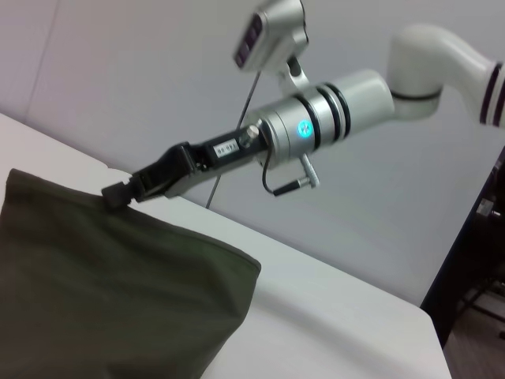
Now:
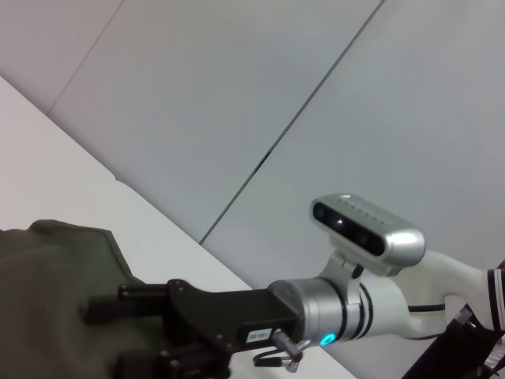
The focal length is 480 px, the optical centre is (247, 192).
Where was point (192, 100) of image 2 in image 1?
[159, 70]
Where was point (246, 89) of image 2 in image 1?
[209, 43]
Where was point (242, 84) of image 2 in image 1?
[204, 39]
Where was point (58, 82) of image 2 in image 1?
[25, 88]
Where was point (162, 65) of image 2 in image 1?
[119, 42]
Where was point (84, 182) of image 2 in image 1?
[77, 179]
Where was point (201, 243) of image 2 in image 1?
[208, 207]
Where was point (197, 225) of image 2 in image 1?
[199, 191]
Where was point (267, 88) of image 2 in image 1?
[229, 36]
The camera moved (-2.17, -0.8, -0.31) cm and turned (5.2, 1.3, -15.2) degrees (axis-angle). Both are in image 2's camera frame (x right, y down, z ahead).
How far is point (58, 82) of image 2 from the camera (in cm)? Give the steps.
Same point in image 1: (25, 88)
Lens distortion: small
Without the rotation = (25, 88) rotated by (-5.2, -1.3, 15.2) degrees = (46, 77)
Parallax in x = 46 - 58 = -12 px
Pixels from centre = 46 - 247 = -201 px
Depth = (focal length · move right - pixels from centre · move ahead) / parallax = (480 · (-2.17) - (-201) · (-0.31)) / (-12) = (-1041.6 - 62.31) / (-12) = -1103.91 / (-12) = 92.0 cm
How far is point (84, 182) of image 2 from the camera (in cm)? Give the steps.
Same point in image 1: (77, 179)
Lens distortion: small
Without the rotation = (77, 179) rotated by (-5.2, -1.3, 15.2) degrees = (69, 176)
Parallax in x = 69 - 84 = -15 px
Pixels from centre = 69 - 247 = -178 px
Depth = (focal length · move right - pixels from centre · move ahead) / parallax = (480 · (-2.17) - (-178) · (-0.31)) / (-15) = (-1041.6 - 55.18) / (-15) = -1096.78 / (-15) = 73.1 cm
